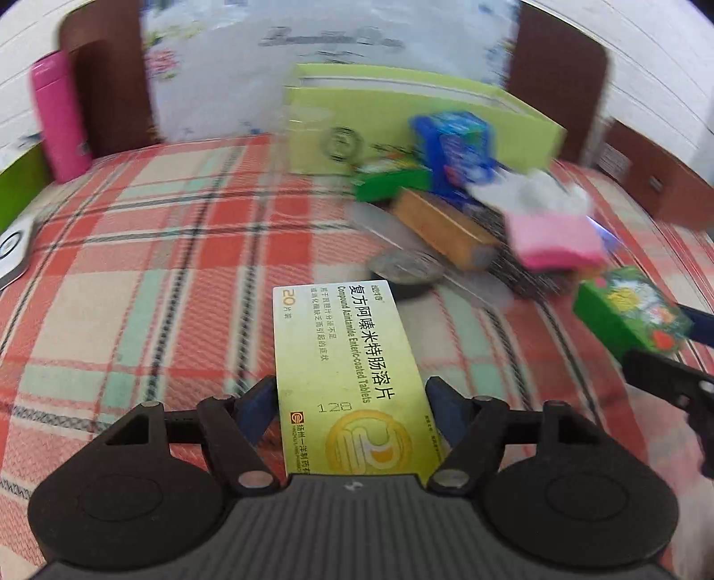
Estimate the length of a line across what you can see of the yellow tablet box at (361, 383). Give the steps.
Real span: about 5.9 cm
Edge pixels: (277, 389), (421, 380)
Span in pixels = sqrt((421 - 277)^2 + (389 - 380)^2) = 144 px
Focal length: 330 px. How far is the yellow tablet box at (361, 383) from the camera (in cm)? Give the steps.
Depth = focal length * real span / span in pixels = 330 * 5.9 / 144 = 13.5 cm
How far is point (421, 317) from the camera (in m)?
0.20
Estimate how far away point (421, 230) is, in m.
0.22
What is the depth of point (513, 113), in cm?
24.9
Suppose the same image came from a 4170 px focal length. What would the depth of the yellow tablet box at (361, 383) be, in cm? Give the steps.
Depth = focal length * real span / span in pixels = 4170 * 5.9 / 144 = 170.9 cm
